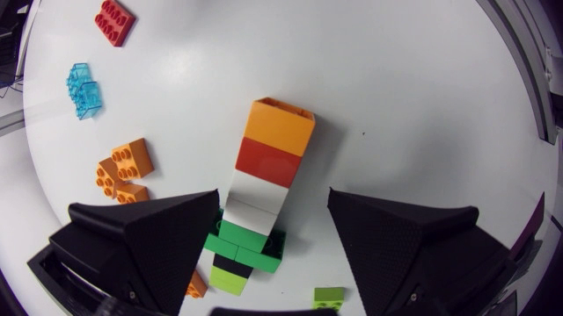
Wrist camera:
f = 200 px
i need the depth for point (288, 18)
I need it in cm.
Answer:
10.7 cm
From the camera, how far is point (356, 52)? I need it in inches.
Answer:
4.2 in
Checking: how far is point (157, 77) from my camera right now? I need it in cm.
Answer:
13.2 cm
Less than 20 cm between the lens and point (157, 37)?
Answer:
yep
